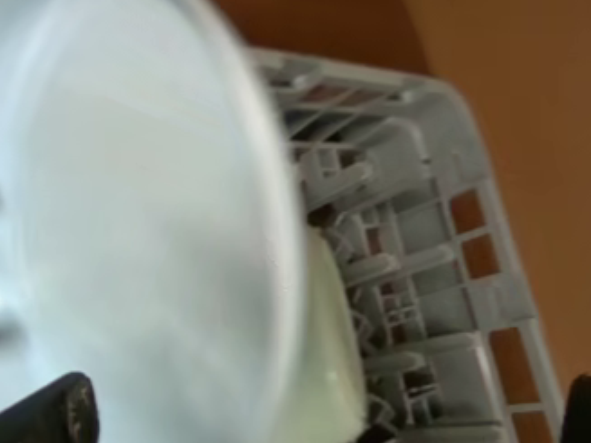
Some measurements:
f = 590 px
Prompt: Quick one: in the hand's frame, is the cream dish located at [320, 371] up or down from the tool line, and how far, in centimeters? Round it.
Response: Move the gripper 10 centimeters down.

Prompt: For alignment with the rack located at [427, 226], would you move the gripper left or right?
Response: Right, that's it.

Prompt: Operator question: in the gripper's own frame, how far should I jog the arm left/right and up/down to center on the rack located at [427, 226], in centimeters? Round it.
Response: You'd move 7 centimeters right and 13 centimeters down.

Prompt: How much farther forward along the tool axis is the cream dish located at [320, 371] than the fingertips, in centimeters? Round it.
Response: About 12 centimeters, forward only.

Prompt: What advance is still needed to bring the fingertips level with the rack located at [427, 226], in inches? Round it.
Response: Around 12 inches to go.

